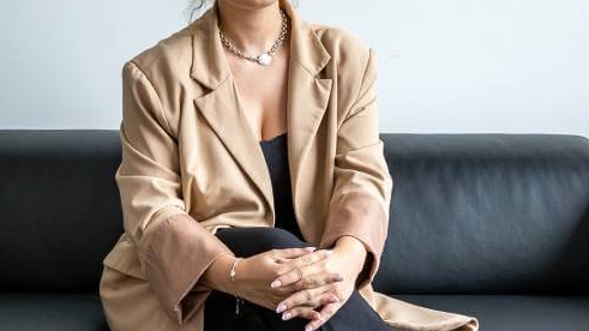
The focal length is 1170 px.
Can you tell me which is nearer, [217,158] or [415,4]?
[217,158]

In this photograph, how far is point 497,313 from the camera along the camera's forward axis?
2279 mm

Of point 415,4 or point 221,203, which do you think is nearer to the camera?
point 221,203

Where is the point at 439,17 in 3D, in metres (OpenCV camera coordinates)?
(0.35, -0.36, 2.85)

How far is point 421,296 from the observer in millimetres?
2424

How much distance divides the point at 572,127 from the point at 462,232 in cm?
59

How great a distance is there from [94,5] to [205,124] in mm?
810

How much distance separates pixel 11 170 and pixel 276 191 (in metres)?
0.64

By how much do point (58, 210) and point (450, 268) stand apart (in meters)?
0.83

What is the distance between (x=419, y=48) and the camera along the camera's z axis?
2861mm

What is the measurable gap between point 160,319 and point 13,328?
307 mm

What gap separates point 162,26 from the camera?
9.28ft

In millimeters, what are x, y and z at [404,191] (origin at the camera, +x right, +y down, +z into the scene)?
(235, 55, 2491)

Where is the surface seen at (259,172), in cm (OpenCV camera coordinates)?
(-6, 1, 212)

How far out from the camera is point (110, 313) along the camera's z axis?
2.11 metres

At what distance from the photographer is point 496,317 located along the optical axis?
2253mm

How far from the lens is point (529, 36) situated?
286 cm

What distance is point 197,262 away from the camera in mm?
1951

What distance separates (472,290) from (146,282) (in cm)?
75

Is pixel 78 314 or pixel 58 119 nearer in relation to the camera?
pixel 78 314

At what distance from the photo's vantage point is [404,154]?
2518mm
